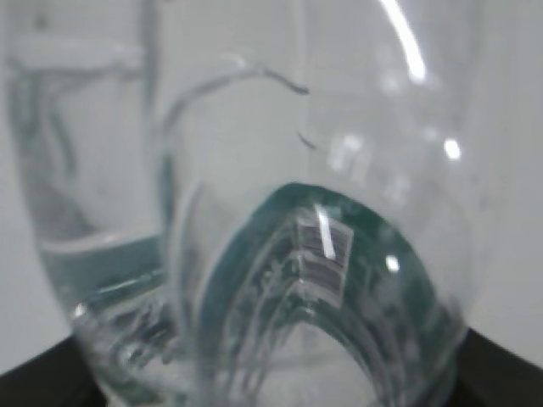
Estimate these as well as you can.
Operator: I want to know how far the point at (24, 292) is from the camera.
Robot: roughly 28.2 cm
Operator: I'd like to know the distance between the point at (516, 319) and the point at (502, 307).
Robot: roughly 0.9 cm
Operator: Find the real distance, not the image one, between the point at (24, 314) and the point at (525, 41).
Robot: roughly 36.6 cm
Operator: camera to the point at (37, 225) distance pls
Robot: roughly 29.0 cm
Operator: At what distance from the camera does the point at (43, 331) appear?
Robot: roughly 30.2 cm
